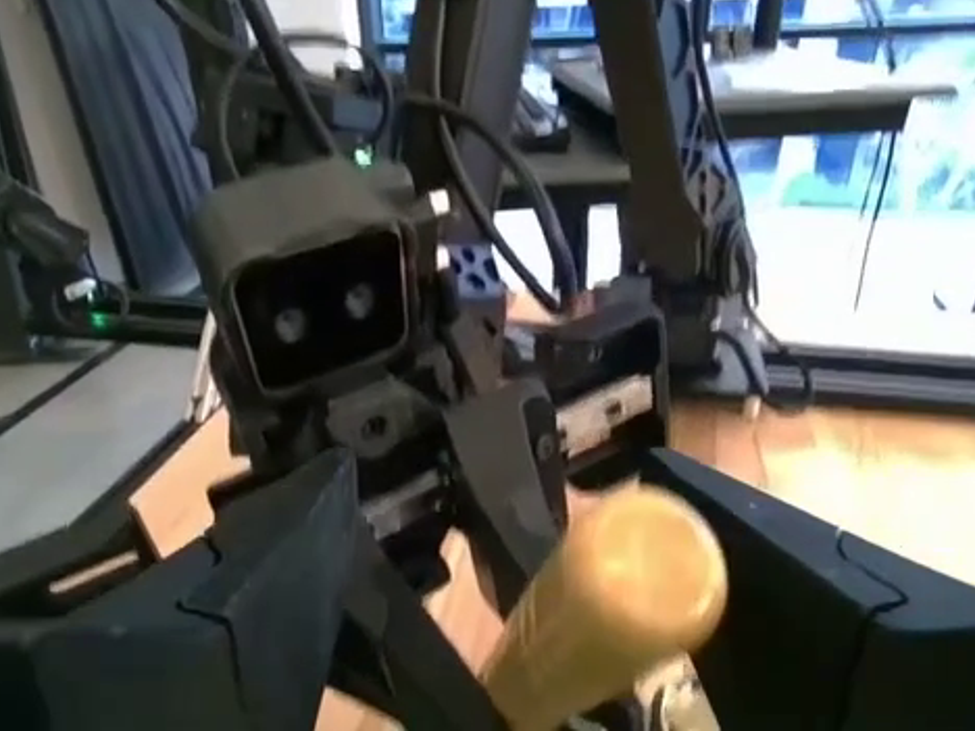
the light wooden tool handle separation from fingertips: 5 centimetres
